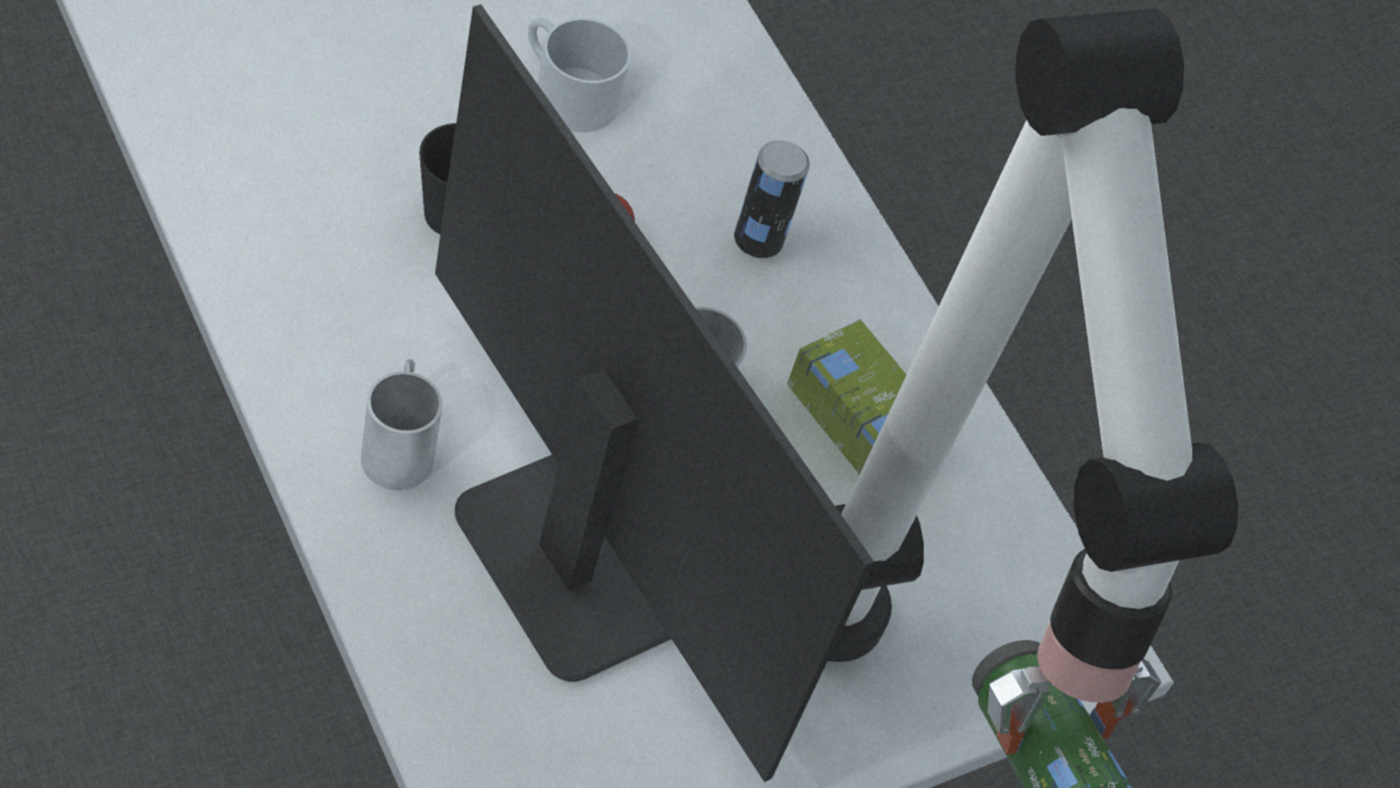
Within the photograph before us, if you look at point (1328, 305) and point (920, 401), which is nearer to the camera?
point (920, 401)

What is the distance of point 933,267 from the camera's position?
3.520 metres

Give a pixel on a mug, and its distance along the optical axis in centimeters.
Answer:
(407,412), 218.0 centimeters

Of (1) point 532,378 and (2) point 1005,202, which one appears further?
(1) point 532,378

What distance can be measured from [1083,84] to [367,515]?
910 mm

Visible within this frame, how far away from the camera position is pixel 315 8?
8.184 feet

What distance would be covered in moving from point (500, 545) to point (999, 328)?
0.605m

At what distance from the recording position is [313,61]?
2.452 m

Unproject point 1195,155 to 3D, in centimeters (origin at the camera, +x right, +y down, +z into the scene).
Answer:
(80.2, -38.6, 375.4)

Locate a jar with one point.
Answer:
(1052, 732)

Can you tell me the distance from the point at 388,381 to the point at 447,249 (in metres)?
0.137

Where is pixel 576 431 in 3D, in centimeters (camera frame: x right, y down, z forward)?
(-10.5, 3.2, 198.0)

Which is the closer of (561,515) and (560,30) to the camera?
(561,515)

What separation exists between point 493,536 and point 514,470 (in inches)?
3.03

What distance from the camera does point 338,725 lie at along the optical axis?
9.572 feet

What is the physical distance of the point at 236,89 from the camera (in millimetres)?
2411

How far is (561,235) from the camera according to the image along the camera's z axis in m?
1.928

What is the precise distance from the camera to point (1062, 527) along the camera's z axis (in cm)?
228.4

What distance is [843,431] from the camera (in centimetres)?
226.7
